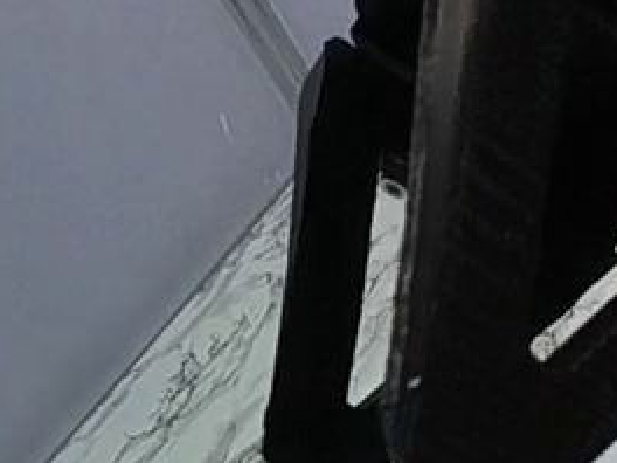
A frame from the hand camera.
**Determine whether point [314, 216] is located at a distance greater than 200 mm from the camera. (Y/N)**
N.

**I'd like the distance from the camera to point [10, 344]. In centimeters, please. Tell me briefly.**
The camera is separated from point [10, 344] by 65.0 cm.

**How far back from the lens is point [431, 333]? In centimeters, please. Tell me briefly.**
Point [431, 333] appears at a camera distance of 6.7 cm.

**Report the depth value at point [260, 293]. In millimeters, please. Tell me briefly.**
Point [260, 293] lies at roughly 685 mm from the camera.

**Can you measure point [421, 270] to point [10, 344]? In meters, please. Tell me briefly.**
As the crow flies, point [421, 270] to point [10, 344] is 0.646 m.

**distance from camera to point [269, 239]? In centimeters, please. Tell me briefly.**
The depth of point [269, 239] is 76.7 cm.

